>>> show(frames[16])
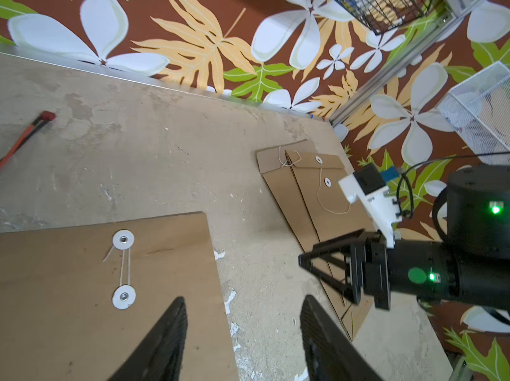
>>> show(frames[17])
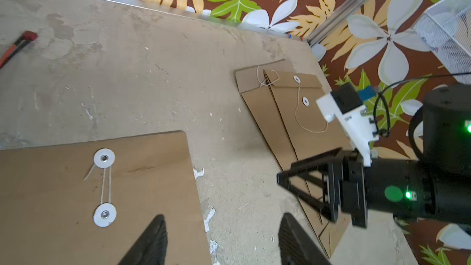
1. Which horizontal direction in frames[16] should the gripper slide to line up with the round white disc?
Left.
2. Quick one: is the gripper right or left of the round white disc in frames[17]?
Right.
